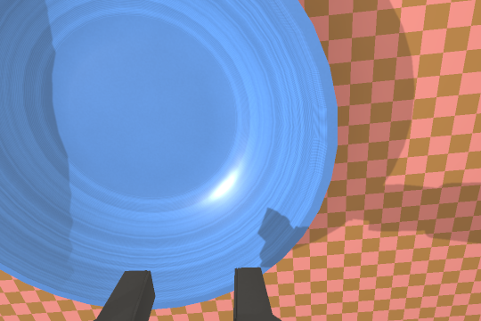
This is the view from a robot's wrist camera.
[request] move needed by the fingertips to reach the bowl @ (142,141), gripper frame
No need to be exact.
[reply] To get to the bowl @ (142,141): 26 mm left, 19 mm up and 55 mm forward.
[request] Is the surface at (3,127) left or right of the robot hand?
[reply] For the surface at (3,127), it's left.
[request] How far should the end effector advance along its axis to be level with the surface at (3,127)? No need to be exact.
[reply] About 48 mm along the axis.
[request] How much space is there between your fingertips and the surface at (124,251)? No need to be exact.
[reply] roughly 60 mm
